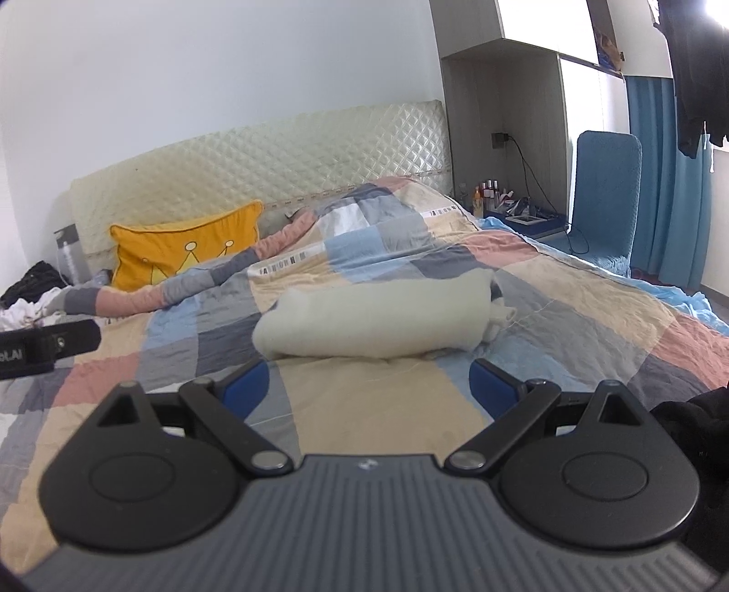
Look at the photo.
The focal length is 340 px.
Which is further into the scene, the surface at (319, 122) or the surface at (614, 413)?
the surface at (319, 122)
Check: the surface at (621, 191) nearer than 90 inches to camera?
yes
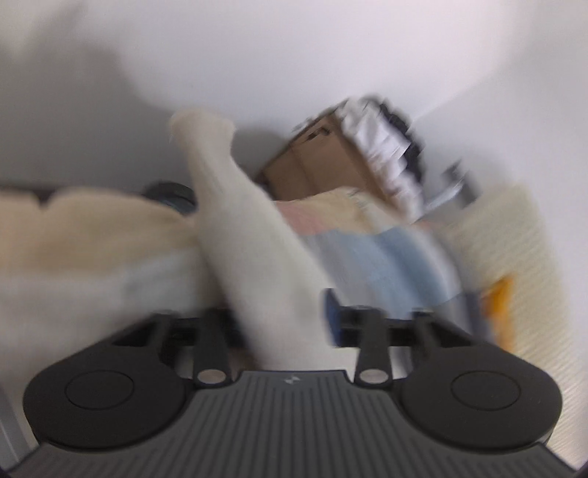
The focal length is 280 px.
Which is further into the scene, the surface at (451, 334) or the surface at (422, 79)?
the surface at (422, 79)
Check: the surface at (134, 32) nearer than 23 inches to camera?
yes
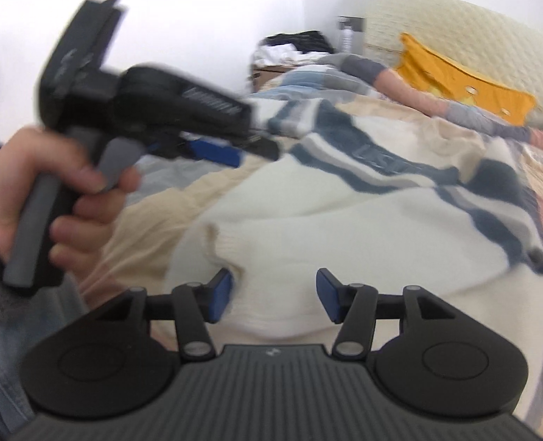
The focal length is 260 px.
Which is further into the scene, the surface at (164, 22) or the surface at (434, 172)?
the surface at (164, 22)
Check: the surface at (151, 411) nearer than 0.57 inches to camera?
no
